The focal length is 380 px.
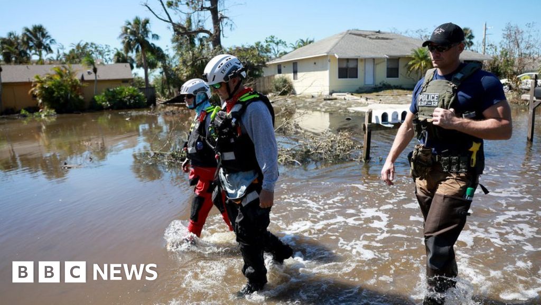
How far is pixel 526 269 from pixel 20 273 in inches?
219

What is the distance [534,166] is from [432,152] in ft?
21.9

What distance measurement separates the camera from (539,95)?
10250 mm

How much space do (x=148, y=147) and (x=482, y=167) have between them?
1081 centimetres

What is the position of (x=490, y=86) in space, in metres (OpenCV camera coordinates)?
(1.57, -0.48, 2.70)

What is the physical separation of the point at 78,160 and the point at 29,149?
4169 mm

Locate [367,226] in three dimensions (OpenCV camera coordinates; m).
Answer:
(1.36, 1.04, 5.29)

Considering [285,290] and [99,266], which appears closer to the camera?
[285,290]

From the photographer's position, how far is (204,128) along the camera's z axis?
4.04m

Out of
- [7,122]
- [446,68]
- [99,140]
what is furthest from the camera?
[7,122]

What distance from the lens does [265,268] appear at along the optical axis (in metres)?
3.50

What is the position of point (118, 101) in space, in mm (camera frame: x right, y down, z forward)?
(-13441, -4449, 33188)

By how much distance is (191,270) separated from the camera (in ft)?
13.8

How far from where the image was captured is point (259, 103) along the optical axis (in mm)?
3064

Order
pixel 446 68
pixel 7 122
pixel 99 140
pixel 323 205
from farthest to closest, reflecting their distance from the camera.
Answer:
pixel 7 122, pixel 99 140, pixel 323 205, pixel 446 68

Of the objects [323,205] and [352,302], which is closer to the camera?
[352,302]

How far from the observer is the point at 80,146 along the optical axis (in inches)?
528

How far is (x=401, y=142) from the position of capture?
11.0ft

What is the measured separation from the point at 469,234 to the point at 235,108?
3594 millimetres

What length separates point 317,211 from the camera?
19.6 feet

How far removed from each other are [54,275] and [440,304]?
3981mm

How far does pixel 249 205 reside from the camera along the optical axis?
3211 millimetres
